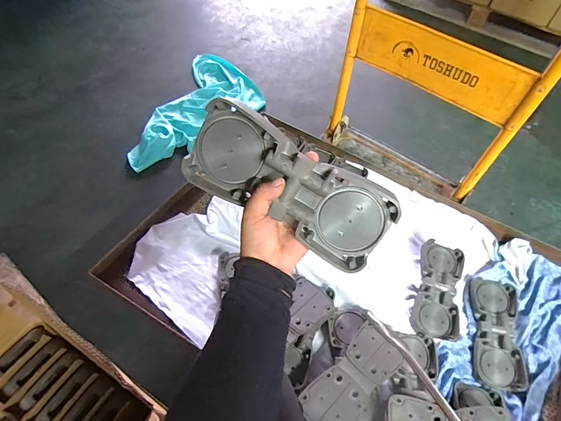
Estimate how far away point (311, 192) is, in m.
0.36
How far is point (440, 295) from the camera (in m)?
0.81
